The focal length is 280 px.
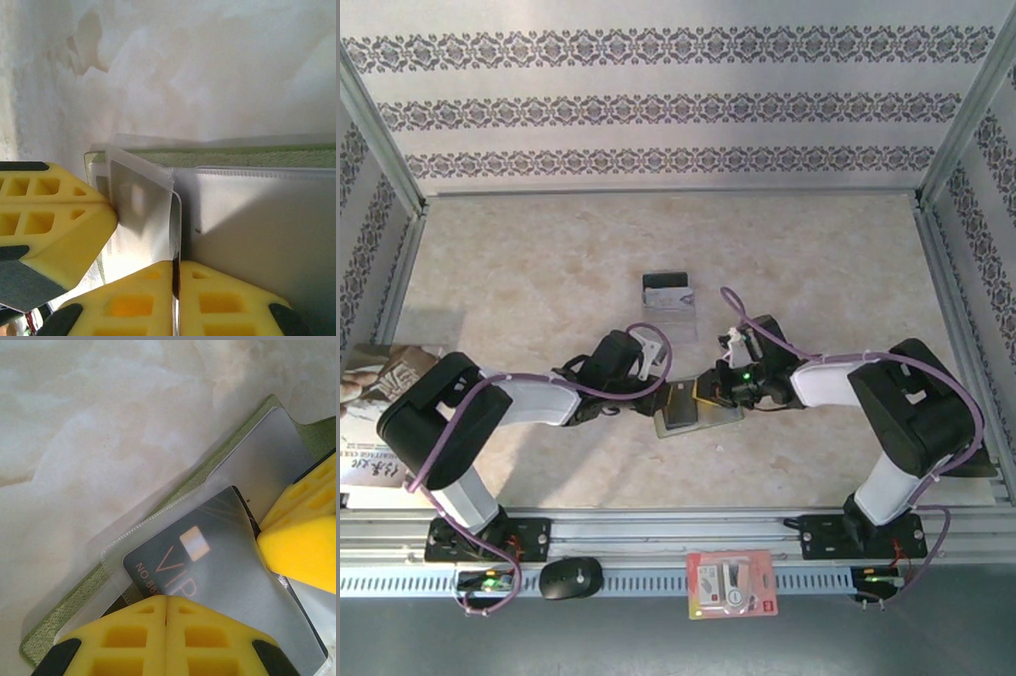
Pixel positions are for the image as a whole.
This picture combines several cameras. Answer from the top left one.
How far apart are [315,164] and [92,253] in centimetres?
9.8

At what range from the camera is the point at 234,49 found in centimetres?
7.1

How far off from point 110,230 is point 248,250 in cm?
6.9

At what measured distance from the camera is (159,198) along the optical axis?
4.01 inches

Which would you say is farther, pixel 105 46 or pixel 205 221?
pixel 105 46

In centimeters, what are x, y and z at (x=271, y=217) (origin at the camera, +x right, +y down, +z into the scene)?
(2.7, 1.3, 7.1)

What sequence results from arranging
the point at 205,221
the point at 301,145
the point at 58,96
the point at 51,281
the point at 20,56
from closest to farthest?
1. the point at 301,145
2. the point at 205,221
3. the point at 51,281
4. the point at 58,96
5. the point at 20,56

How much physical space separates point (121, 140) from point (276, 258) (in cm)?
8.1

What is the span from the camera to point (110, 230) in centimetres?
12.6

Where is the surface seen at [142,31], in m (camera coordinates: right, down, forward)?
(-0.009, -0.049, 0.099)

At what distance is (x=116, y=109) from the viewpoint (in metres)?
0.12

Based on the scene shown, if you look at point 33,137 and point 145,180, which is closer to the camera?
point 145,180

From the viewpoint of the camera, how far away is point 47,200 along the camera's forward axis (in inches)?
4.66

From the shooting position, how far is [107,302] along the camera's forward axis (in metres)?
0.07

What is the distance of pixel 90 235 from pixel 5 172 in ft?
0.17

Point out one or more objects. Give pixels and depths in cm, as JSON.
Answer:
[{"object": "grey inner pockets", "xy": [300, 230], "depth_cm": 6.5}, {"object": "silver-grey credit card", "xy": [176, 223], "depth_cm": 9.6}]

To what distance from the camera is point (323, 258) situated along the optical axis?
6.2 centimetres

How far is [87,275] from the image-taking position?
0.20m
